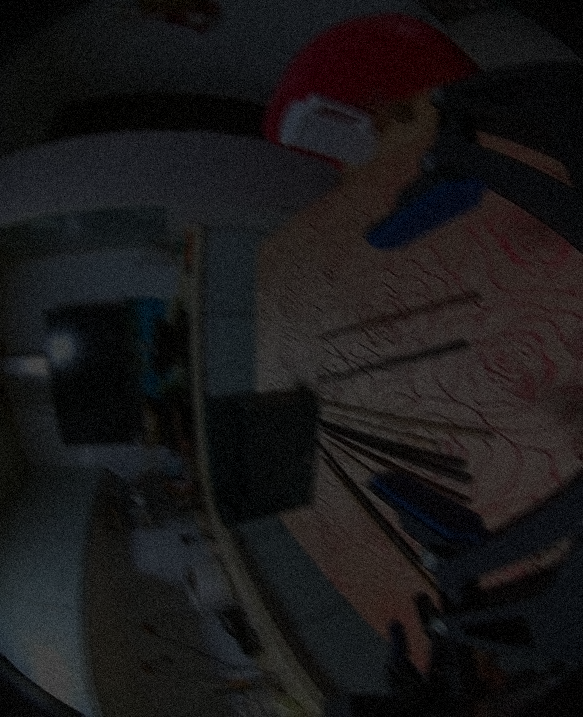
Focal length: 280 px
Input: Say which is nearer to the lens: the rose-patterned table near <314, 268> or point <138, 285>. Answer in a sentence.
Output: In the depth comparison of the rose-patterned table near <314, 268> and point <138, 285>, the closer one is the rose-patterned table near <314, 268>.
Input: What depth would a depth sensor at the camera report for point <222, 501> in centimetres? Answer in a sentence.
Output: The range from the camera to point <222, 501> is 38.2 cm.
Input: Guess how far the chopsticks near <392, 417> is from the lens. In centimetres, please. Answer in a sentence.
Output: The z-distance from the camera to the chopsticks near <392, 417> is 27.2 cm.
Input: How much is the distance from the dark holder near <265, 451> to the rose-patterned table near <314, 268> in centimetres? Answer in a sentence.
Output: The actual distance between the dark holder near <265, 451> and the rose-patterned table near <314, 268> is close to 28.2 cm.
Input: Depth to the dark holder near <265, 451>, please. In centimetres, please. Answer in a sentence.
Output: Looking through the camera, the dark holder near <265, 451> is about 38.4 cm away.
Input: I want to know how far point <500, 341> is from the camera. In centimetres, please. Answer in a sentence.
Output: The z-distance from the camera to point <500, 341> is 16.5 cm.
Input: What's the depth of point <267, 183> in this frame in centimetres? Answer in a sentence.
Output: Along the camera's viewing axis, point <267, 183> is 86.2 cm out.
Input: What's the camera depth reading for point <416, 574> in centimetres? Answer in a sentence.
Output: Looking through the camera, point <416, 574> is about 22.4 cm away.
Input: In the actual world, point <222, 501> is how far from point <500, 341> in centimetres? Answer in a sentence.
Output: The vector from point <222, 501> to point <500, 341> has a length of 41.6 cm.
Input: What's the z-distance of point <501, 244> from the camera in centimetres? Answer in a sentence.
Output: Judging by eye, point <501, 244> is 15.2 cm from the camera.
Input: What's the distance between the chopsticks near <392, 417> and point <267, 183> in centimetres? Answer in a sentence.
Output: The segment joining the chopsticks near <392, 417> and point <267, 183> has a length of 94.5 cm.
